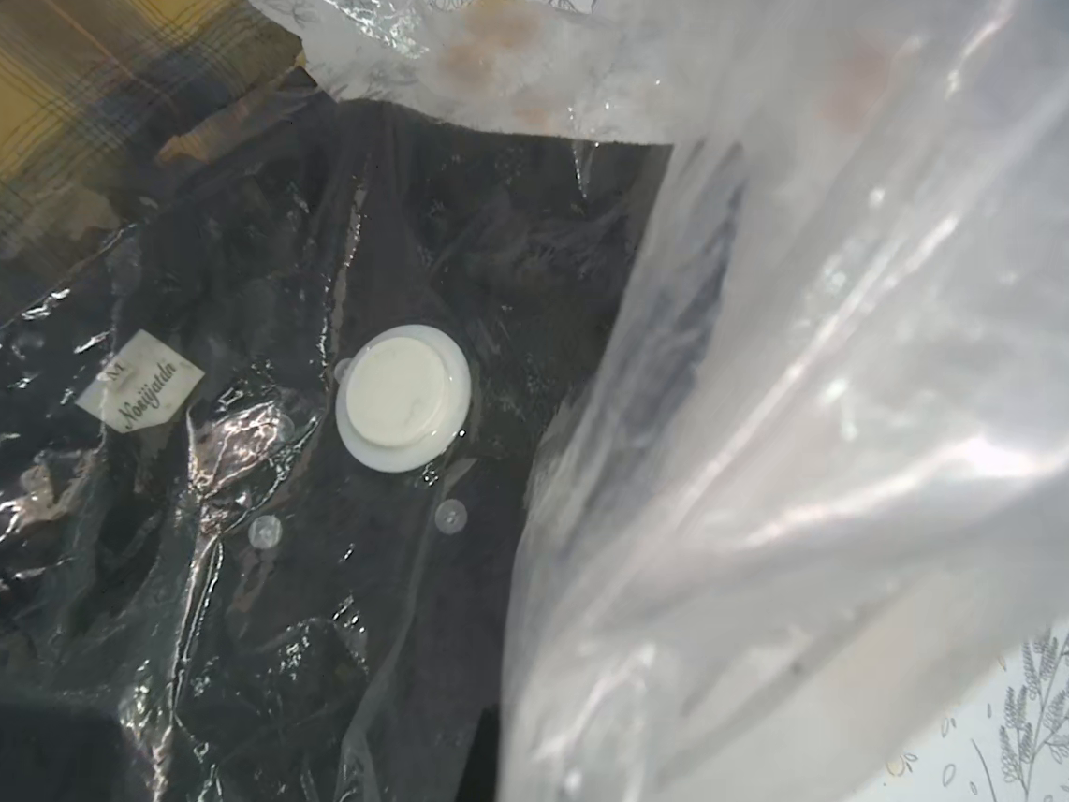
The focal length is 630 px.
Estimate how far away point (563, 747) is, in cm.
17.1
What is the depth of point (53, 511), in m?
0.199
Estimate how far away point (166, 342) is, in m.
0.220
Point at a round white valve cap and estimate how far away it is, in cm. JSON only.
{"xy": [404, 394], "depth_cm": 21.9}
